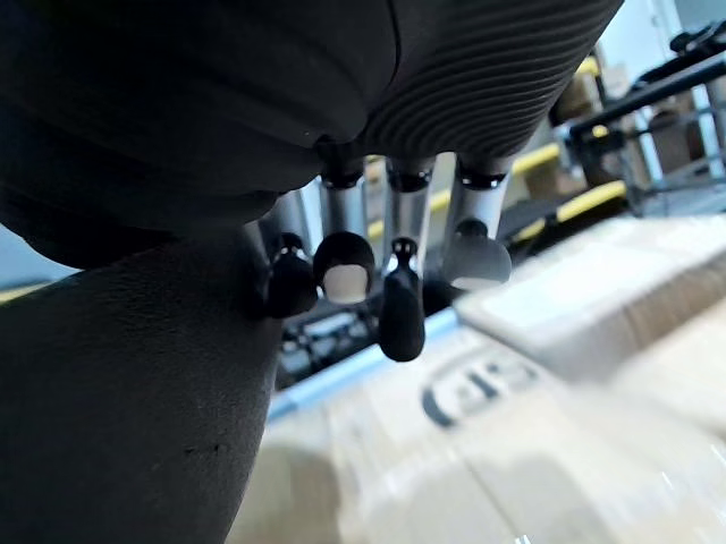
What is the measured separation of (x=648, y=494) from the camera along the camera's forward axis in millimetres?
126

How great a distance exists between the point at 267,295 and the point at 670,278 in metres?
0.298

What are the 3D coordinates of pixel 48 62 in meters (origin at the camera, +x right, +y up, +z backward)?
(-0.035, 0.026, -0.039)

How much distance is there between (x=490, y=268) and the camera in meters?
0.110

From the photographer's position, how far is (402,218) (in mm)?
127

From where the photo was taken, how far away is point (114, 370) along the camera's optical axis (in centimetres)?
5.7

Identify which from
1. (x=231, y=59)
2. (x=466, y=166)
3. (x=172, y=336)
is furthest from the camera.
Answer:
(x=466, y=166)

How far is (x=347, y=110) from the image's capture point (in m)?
0.056

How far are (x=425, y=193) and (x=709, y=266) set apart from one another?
0.263 meters

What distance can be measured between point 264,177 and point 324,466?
0.224 meters

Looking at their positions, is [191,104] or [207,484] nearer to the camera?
[191,104]

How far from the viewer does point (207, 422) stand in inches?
2.83

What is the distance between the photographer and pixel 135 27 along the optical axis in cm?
3.8

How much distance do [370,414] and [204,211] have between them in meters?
0.241

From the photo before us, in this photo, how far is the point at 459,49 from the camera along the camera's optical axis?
2.17 inches

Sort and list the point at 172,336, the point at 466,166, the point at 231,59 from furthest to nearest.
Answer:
the point at 466,166, the point at 172,336, the point at 231,59

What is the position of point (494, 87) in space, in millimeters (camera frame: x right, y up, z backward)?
(26, 36, -63)

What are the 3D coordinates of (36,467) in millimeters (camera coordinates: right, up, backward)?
(-49, -28, -52)

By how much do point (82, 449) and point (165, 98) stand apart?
54mm

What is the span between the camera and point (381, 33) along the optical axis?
48 mm

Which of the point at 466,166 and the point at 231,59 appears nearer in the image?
the point at 231,59
